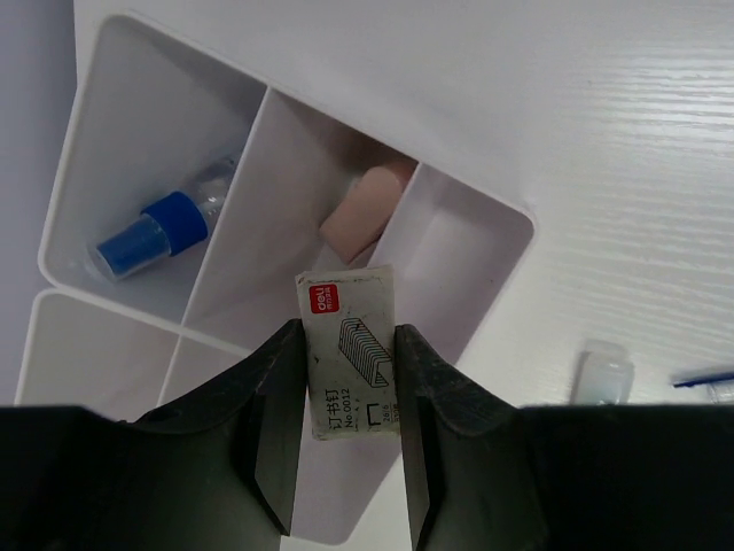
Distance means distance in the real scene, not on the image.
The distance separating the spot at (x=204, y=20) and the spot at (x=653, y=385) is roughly 319 mm.
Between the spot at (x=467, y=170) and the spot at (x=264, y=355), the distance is 163 mm.
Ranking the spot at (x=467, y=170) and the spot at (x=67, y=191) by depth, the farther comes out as the spot at (x=467, y=170).
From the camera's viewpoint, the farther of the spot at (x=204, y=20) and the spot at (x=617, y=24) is the spot at (x=204, y=20).
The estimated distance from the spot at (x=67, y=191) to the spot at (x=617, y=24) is 234 mm.
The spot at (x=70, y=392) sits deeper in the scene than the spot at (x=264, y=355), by 80 mm.
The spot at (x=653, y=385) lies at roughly 226 mm from the camera.
